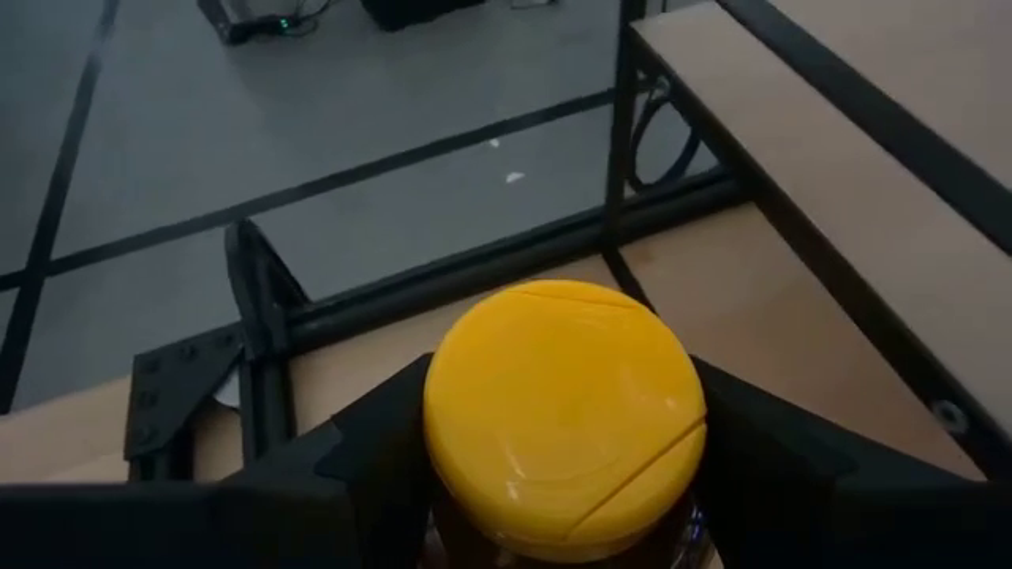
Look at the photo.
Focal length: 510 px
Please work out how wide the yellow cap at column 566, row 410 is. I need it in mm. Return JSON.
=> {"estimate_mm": 45}
